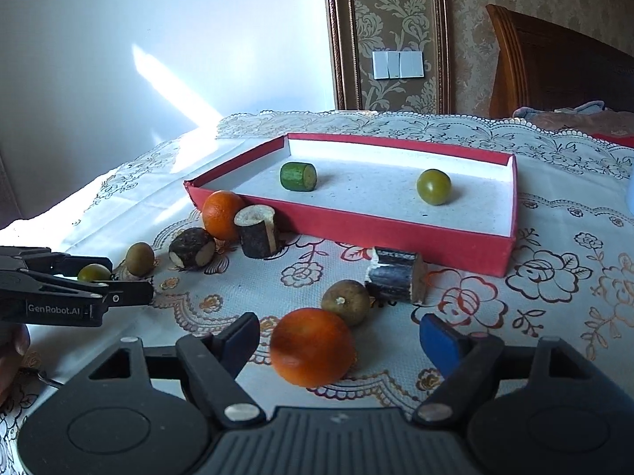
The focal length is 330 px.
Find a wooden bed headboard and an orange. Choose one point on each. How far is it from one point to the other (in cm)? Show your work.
Wooden bed headboard: at (550, 67), depth ~ 99.7 cm
Orange: at (312, 351), depth ~ 14.5 cm
Offset in the image plane ~ 114.6 cm
Depth offset = 99.7 - 14.5 = 85.2 cm
Total distance = sqrt(offset in the image plane**2 + depth offset**2) = sqrt(114.6**2 + 85.2**2) = 142.8 cm
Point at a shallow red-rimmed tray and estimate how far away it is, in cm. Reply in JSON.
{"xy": [364, 202], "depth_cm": 32.2}
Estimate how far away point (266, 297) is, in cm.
22.2
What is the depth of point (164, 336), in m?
0.194
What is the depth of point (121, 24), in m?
0.663
